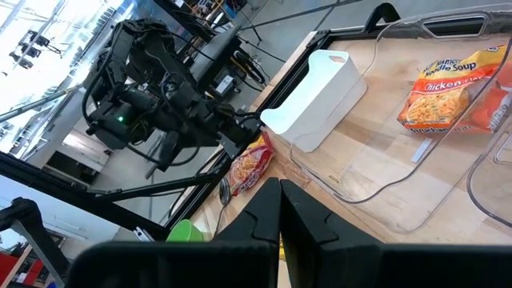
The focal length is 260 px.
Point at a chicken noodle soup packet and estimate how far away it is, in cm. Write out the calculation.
Position in the image: (250, 165)
Opposite edges: (230, 186), (271, 145)
Span in pixels = sqrt((271 - 230)^2 + (186 - 145)^2) = 58 px
Physical span ≈ 13.6 cm
Distance from the camera = focal length * physical span / span in pixels = 260 * 13.6 / 58 = 61.0 cm
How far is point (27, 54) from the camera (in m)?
3.64
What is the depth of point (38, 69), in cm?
376.4
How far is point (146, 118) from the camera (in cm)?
48.8
